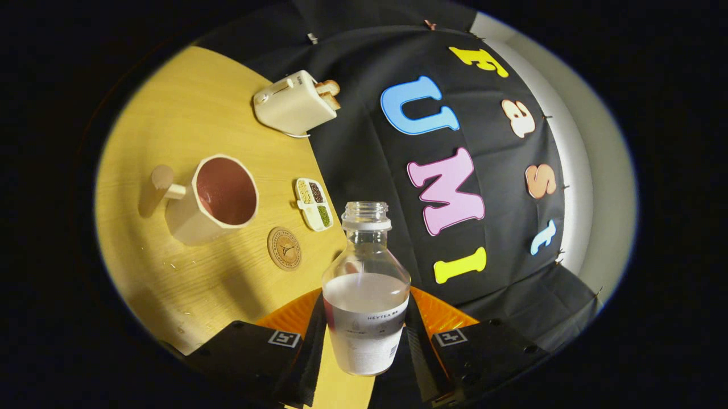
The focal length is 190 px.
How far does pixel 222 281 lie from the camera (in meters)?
0.152

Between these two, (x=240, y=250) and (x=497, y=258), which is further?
(x=497, y=258)

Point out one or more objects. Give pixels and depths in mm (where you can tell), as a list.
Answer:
- bottle [365,289]: 98 mm
- small divided dish [314,204]: 432 mm
- round wooden coaster [284,248]: 279 mm
- cup [213,199]: 149 mm
- cream toaster [294,102]: 325 mm
- wooden table [187,113]

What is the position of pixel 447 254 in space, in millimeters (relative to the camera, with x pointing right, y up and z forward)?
(358, -225, 787)

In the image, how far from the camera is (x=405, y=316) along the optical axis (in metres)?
0.108

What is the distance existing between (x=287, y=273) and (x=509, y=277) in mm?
1165

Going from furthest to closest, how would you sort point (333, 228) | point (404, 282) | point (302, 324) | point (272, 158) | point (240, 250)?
1. point (333, 228)
2. point (272, 158)
3. point (240, 250)
4. point (404, 282)
5. point (302, 324)

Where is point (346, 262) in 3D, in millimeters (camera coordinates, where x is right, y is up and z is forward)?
(-14, -35, 109)

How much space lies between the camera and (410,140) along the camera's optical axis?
26.99 inches

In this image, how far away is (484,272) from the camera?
0.808 metres

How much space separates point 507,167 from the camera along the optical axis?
2.236 feet

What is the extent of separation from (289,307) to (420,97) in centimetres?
87.4

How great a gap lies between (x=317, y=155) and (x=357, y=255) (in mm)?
714

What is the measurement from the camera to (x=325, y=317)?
10.6 cm

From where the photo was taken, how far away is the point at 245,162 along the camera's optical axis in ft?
0.904

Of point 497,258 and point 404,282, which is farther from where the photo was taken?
point 497,258

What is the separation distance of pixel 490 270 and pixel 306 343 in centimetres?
104.6

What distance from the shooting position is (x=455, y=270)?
2.645 ft
